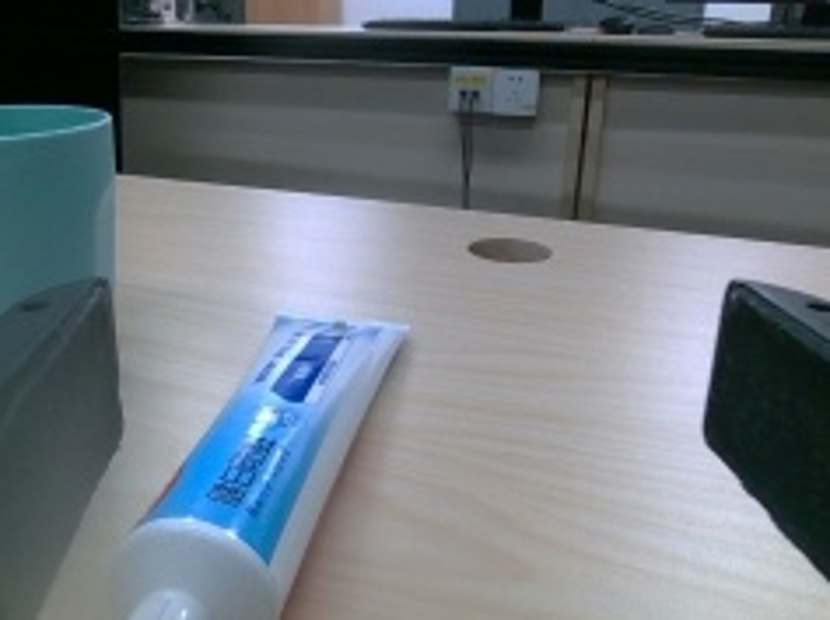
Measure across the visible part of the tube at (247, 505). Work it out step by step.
Actual span ~ 3.4 cm
Edges: (176, 474), (311, 533)
Apparent span = sqrt((311 - 176)**2 + (533 - 474)**2) = 147 px
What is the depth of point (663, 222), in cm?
143.7
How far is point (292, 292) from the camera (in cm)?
38.6
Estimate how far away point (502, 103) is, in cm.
143.7
